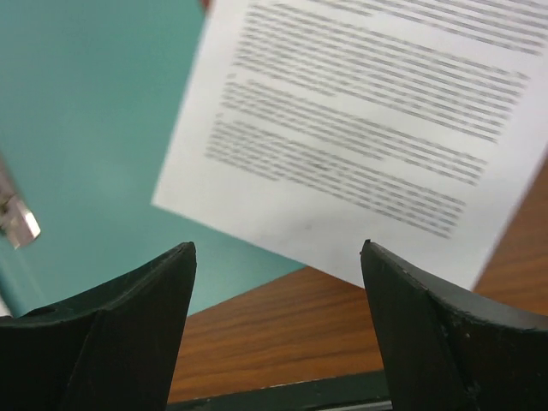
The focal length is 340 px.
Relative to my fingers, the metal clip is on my left.
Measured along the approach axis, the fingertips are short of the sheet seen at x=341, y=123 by 89 millimetres.
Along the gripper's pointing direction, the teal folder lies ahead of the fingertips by 145 millimetres.
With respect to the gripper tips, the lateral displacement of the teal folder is 131 millimetres to the left.
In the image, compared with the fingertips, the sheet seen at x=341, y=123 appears higher.
